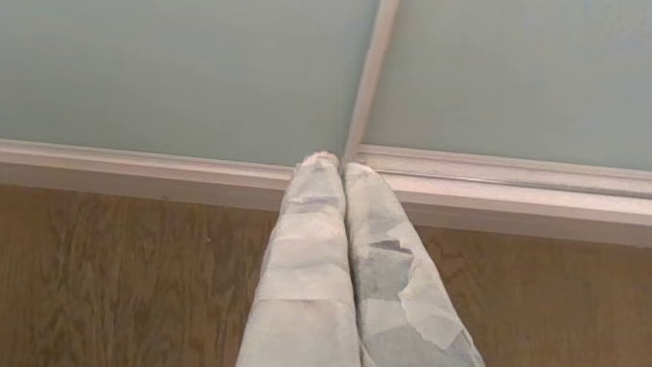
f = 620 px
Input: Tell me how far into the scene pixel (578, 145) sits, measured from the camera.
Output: Pixel (578, 145) has a depth from the camera of 63.2 centimetres.
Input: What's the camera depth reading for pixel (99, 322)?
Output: Seen from the camera, pixel (99, 322) lies at a depth of 67.3 centimetres.
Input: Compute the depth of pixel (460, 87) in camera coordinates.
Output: From the lens, pixel (460, 87) is about 56.0 centimetres away.
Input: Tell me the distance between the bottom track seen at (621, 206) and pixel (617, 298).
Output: The straight-line distance between the bottom track seen at (621, 206) and pixel (617, 298) is 11.7 centimetres.
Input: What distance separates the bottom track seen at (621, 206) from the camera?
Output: The bottom track seen at (621, 206) sits 72.4 centimetres from the camera.
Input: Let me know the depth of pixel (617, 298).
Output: The camera is separated from pixel (617, 298) by 75.8 centimetres.
